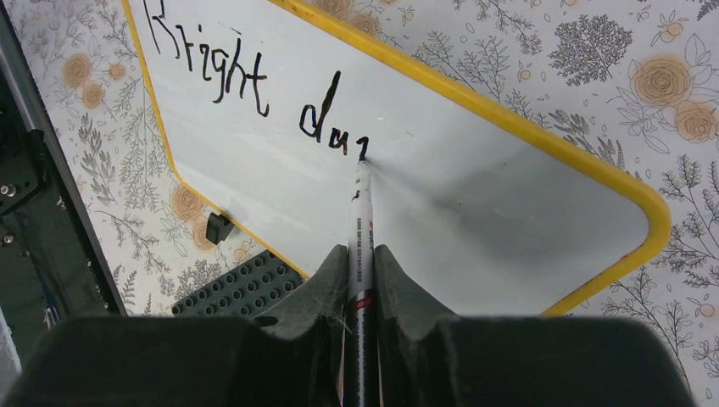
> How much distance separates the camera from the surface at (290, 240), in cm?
28.4 cm, roughly.
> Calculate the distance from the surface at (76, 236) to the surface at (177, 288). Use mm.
137 mm
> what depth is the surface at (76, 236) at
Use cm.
39.0 cm or so.
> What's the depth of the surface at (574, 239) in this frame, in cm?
Roughly 14.4 cm from the viewpoint.
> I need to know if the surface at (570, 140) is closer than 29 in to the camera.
Yep
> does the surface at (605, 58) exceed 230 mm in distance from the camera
Yep
